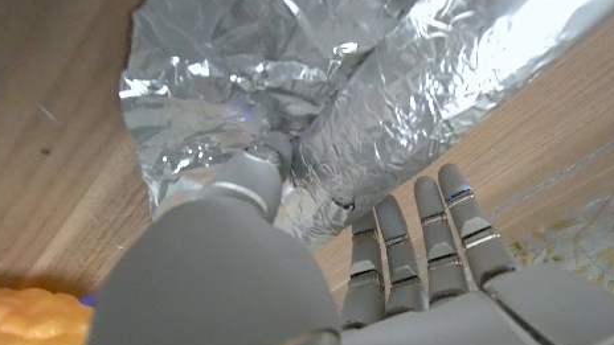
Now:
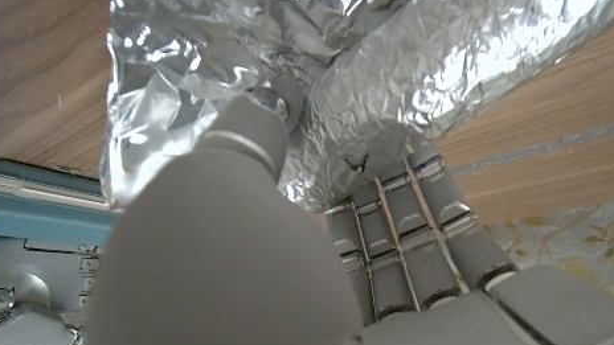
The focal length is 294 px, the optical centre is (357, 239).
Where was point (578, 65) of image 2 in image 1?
[557, 138]
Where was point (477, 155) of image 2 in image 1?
[494, 208]
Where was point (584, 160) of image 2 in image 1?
[586, 175]
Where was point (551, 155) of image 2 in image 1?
[556, 184]
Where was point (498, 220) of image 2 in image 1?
[526, 234]
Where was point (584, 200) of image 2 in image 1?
[598, 194]
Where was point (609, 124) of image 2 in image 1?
[597, 151]
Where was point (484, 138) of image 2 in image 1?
[497, 197]
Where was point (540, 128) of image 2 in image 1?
[541, 175]
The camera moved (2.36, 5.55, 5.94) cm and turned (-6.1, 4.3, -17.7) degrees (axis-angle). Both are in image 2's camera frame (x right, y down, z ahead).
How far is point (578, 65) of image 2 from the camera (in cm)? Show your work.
In image 1: (557, 138)
Lens distortion: small, but non-square pixels can throw off triangulation
Depth ≈ 20.3 cm
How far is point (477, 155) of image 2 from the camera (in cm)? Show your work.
In image 1: (494, 208)
Lens distortion: small, but non-square pixels can throw off triangulation
Depth ≈ 30.6 cm
